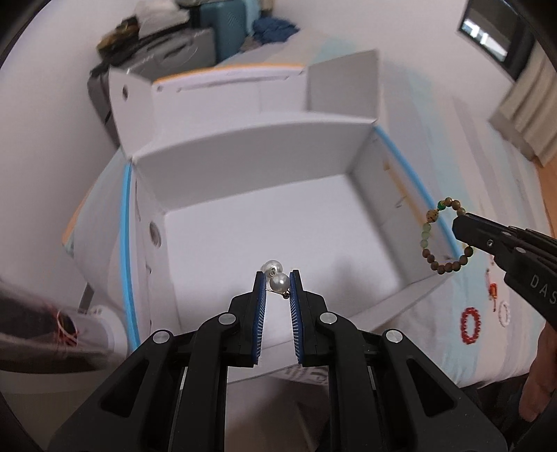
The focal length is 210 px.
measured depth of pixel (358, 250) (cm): 30
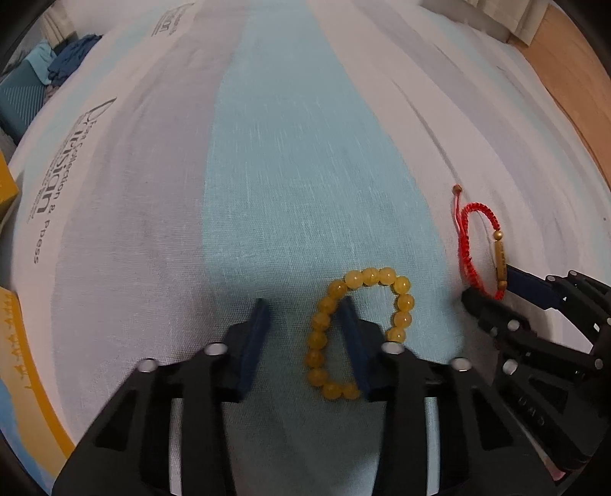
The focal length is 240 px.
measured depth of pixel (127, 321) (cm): 11
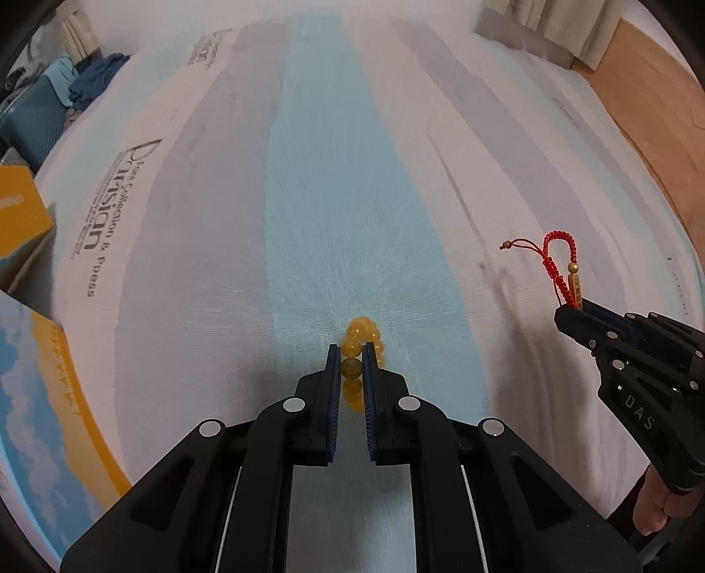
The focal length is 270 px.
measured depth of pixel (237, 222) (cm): 22
